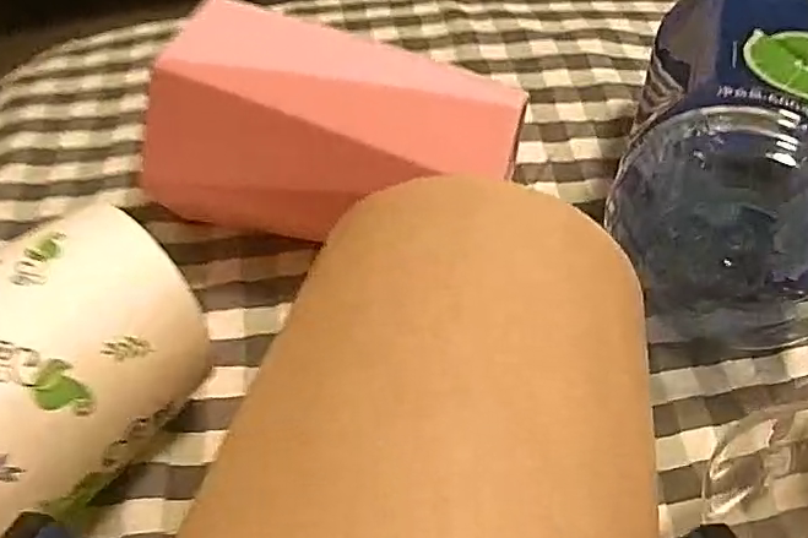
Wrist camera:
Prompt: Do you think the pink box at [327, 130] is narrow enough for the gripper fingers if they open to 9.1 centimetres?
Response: yes

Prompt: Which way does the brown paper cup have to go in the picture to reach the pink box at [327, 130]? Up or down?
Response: up

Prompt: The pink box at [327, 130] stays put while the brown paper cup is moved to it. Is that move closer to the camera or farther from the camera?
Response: farther

